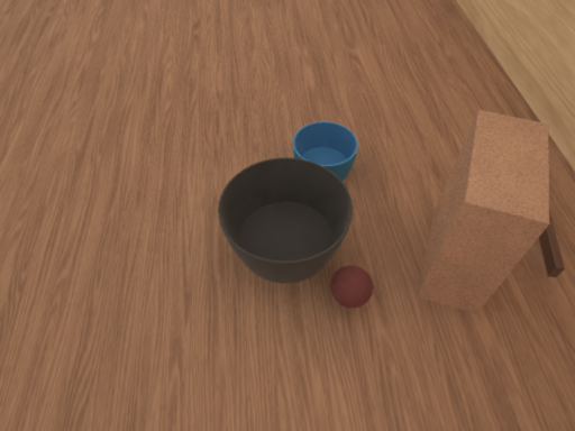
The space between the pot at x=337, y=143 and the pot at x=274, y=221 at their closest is 3 cm.
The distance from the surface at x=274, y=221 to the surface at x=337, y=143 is 20 cm.
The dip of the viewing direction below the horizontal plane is 52°.
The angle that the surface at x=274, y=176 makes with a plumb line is 11°.
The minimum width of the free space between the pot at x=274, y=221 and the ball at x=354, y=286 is 2 cm.
